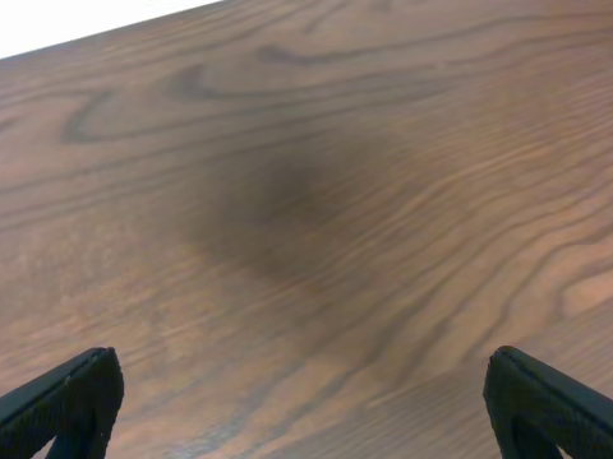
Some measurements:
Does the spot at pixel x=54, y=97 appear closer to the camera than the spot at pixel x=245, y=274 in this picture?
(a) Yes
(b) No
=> b
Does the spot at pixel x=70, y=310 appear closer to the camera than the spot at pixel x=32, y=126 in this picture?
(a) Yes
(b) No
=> a
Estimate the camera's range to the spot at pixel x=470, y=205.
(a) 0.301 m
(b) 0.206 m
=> a
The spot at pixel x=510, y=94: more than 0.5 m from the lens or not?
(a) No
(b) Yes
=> a
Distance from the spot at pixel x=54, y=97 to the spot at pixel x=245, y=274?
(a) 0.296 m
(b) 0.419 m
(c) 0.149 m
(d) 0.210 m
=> d
